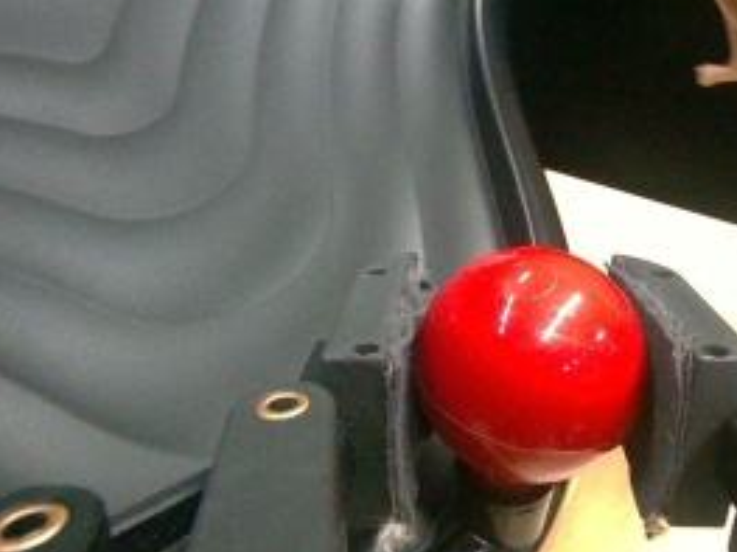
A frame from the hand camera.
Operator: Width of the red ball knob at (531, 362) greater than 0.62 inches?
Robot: Yes
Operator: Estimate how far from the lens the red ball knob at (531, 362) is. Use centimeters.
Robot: Approximately 8.0 centimeters.
